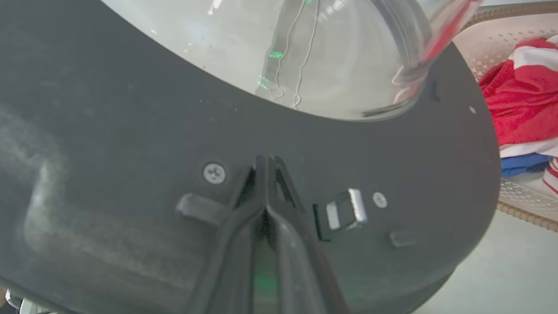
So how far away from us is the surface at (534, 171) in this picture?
around 0.430 metres

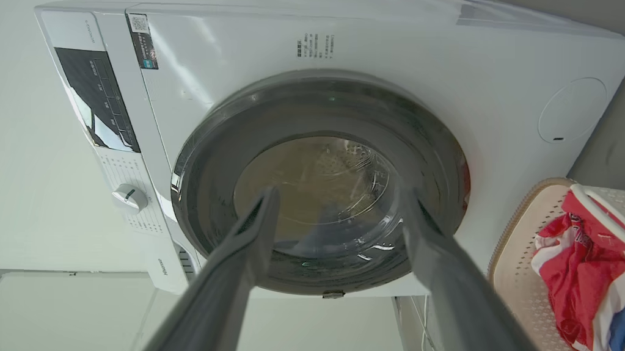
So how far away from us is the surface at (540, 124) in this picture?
around 0.449 metres

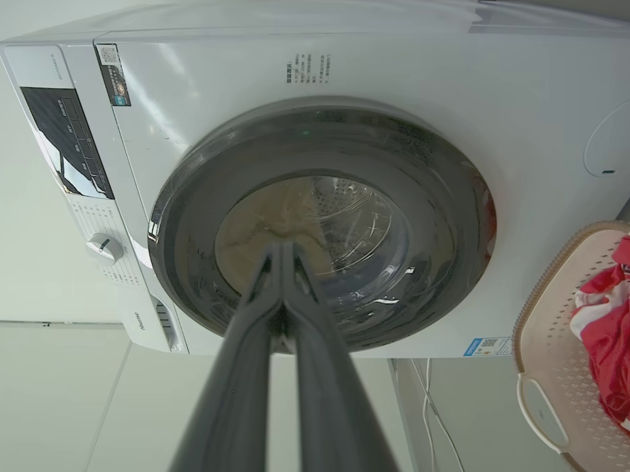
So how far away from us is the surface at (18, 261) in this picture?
around 1.249 metres

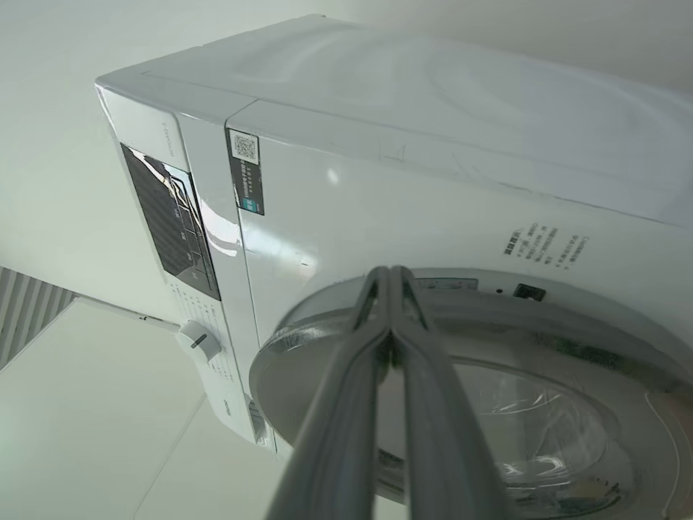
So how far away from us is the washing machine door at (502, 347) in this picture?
around 0.219 metres

